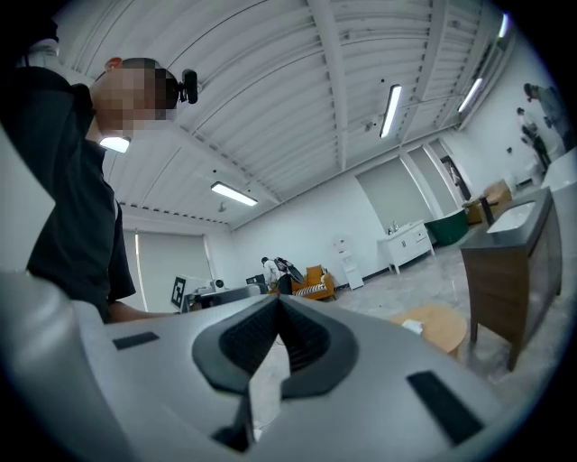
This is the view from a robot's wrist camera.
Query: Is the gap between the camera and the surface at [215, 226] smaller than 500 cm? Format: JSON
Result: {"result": true}
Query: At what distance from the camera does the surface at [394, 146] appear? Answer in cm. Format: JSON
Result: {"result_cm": 259.6}
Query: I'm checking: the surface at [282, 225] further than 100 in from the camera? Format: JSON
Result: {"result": true}
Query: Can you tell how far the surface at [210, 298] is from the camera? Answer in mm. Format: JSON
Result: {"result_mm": 163}
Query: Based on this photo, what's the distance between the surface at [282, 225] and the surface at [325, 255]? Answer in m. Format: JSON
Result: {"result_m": 1.433}
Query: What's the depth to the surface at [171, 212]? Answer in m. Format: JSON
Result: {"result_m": 2.560}
